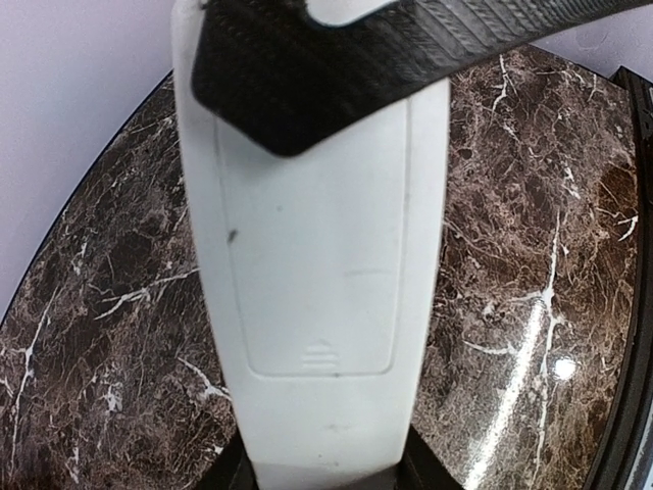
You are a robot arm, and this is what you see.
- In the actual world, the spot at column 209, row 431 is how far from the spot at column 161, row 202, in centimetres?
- That's roughly 26 centimetres.
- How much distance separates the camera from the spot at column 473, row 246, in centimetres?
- Somewhere near 32 centimetres.
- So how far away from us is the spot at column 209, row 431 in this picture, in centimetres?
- The depth is 28 centimetres.
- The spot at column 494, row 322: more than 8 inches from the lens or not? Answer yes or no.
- Yes
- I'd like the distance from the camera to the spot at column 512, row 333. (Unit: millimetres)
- Depth: 280 millimetres.
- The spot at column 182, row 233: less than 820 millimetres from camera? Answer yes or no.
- Yes
